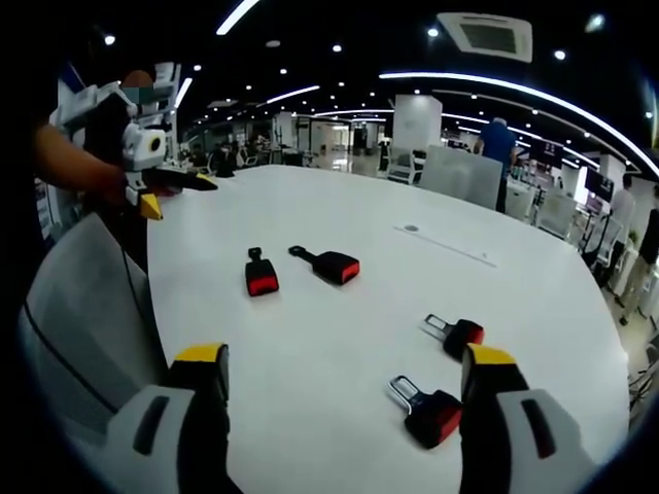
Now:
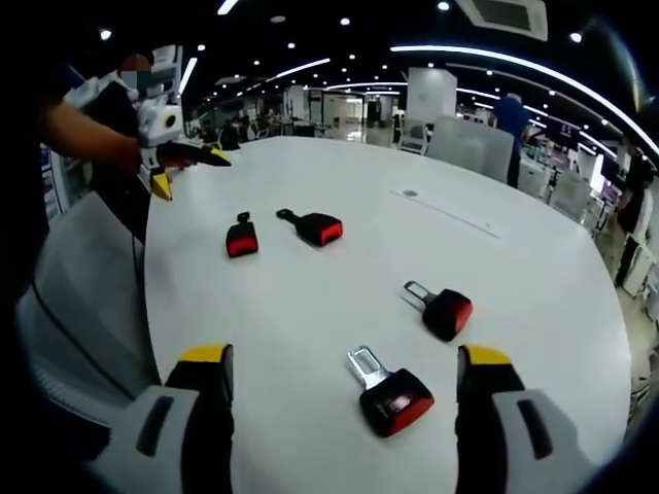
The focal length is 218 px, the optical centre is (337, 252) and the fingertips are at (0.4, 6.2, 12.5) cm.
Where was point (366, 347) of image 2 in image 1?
[403, 376]
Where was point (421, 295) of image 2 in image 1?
[440, 327]
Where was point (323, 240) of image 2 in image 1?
[343, 279]
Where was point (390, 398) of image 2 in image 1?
[431, 416]
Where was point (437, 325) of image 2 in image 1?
[457, 351]
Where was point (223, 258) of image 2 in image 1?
[244, 297]
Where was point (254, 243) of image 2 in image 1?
[275, 282]
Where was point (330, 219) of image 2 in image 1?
[347, 259]
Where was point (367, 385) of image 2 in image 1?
[408, 408]
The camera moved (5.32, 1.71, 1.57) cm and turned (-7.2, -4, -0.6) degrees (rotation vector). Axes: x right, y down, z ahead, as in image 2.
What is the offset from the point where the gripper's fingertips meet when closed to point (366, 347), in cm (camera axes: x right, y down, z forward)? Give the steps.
Same point in image 1: (403, 376)
Lens distortion: too large to triangulate
Depth by eye ≈ 18.8 cm
Right of the camera ≈ 2.7 cm
Down from the camera ≈ 8.8 cm
From the fingertips = (right, down, depth) - fingertips = (2.7, 8.8, 18.8) - (0.4, 6.2, 12.5) = (2.3, 2.6, 6.3) cm
Would closing now pinch that exact spot? no
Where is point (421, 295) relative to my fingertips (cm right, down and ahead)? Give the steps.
Same point in image 1: (440, 327)
Lens distortion: too large to triangulate
Depth by eye ≈ 23.7 cm
Right of the camera ≈ 9.8 cm
Down from the camera ≈ 5.0 cm
From the fingertips = (right, down, depth) - fingertips = (9.8, 5.0, 23.7) - (0.4, 6.2, 12.5) = (9.4, -1.2, 11.2) cm
Would closing now pinch that exact spot? no
